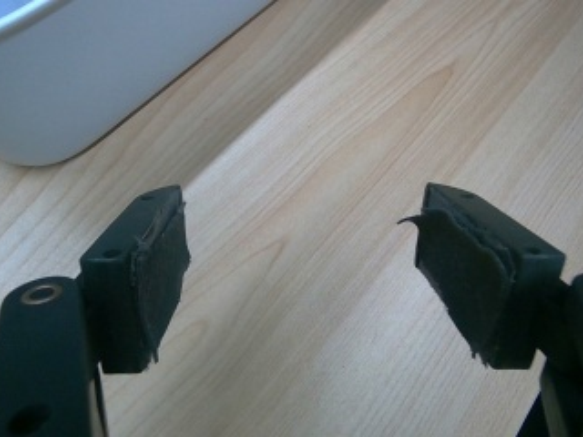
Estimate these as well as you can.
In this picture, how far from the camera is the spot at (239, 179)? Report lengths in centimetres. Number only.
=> 18
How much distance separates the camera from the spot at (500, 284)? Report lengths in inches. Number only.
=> 3
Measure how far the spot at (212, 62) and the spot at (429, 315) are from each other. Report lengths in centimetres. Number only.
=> 16
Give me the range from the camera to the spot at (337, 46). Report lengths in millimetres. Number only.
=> 220
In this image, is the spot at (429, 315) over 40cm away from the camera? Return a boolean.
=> false
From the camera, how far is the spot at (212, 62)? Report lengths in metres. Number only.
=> 0.20
